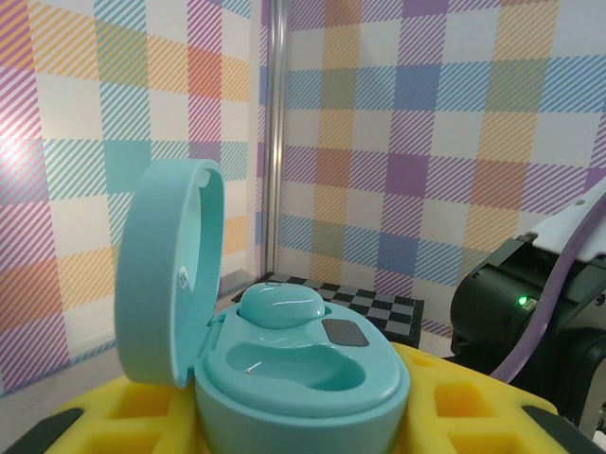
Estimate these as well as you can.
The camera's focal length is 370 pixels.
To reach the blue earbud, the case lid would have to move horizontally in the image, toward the right.
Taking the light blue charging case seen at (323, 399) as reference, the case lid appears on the left side in the photo.
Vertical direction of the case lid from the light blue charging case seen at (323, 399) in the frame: up
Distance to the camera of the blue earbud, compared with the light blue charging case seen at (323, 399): farther.
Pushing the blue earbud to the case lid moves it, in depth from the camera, closer
